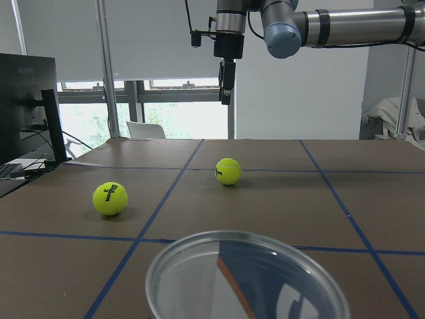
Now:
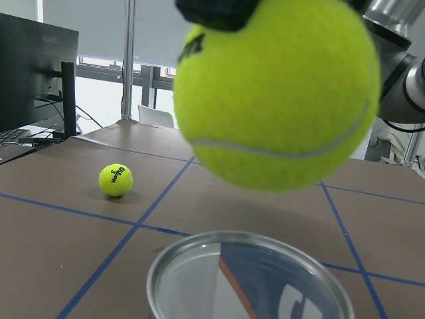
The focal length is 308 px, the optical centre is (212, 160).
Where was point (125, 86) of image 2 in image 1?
[109, 105]
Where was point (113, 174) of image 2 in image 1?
[106, 193]
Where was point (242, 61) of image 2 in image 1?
moved
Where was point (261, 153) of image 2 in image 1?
moved
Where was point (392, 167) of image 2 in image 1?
[386, 142]
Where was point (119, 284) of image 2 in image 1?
[125, 302]
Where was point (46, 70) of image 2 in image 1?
[27, 101]
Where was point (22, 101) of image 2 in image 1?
[7, 135]
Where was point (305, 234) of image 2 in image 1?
[308, 222]
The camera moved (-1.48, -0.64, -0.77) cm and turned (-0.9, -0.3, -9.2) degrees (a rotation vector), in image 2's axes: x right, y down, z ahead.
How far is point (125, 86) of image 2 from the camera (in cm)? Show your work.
Same point in image 1: (109, 105)
Lens distortion: small
With the camera's turn undone = (109, 105) rotated by (0.9, 0.3, 9.2) degrees = (121, 84)
Parallax in x = 121 − 125 = -4 px, too small to triangulate
Depth by eye ≈ 128.8 cm
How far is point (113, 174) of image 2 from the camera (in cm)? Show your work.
Same point in image 1: (106, 193)
Lens distortion: small
With the camera's turn undone = (106, 193) rotated by (0.9, 0.3, 9.2) degrees = (104, 171)
Parallax in x = 104 − 113 = -9 px, too small to triangulate
Depth by eye ≈ 63.3 cm
